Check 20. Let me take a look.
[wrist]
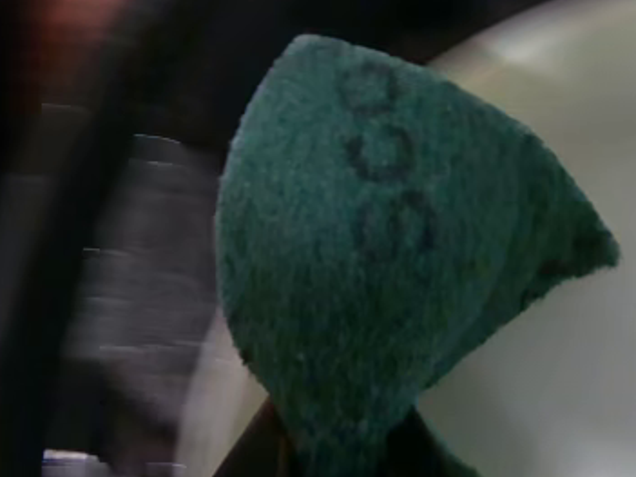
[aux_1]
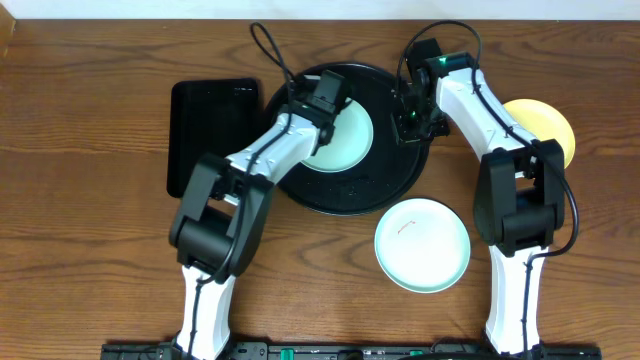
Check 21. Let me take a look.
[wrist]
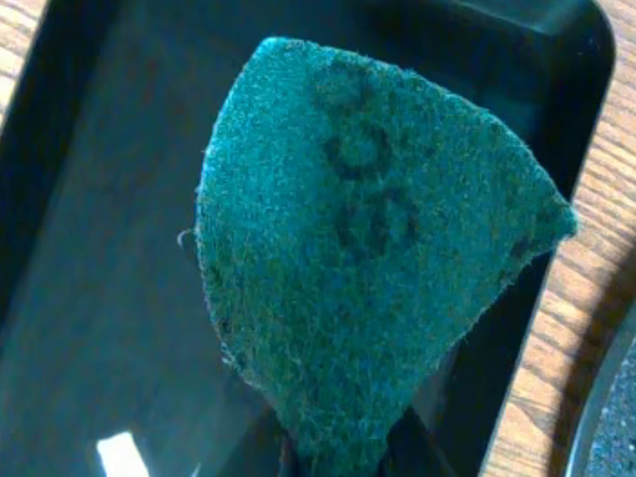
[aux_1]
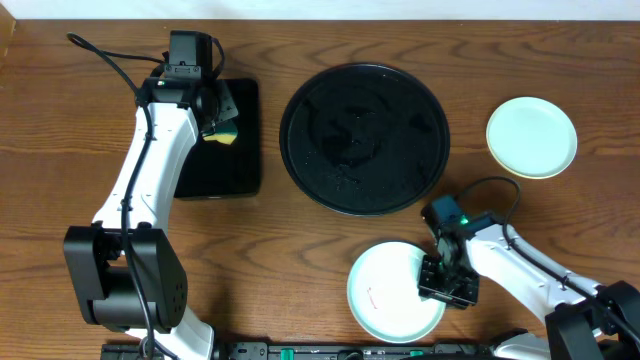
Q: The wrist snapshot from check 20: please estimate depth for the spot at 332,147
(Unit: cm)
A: 7.6
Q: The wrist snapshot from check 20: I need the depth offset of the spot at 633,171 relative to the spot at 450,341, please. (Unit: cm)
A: 3.2
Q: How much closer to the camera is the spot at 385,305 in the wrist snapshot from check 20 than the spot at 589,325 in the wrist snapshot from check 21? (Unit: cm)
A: 17.1
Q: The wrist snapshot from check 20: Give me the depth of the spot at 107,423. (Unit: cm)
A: 13.5
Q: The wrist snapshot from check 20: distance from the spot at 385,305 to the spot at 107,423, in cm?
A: 9.0
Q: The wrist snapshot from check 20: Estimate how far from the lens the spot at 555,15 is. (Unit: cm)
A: 11.4
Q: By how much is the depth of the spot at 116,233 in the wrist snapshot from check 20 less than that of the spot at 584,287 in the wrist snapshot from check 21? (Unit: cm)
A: 10.5
